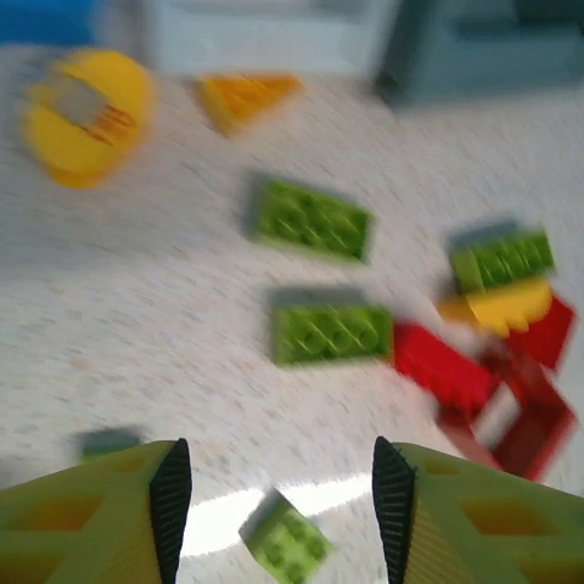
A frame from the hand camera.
Which side edge of the image, right or left, would the blue bin at pixel (61,23) reach first if pushed sideways along the shortest route out? Answer: Left.
If the picture stays fixed, which way must the frame move to put the blue bin at pixel (61,23) in the centre, left or right? Answer: Left.
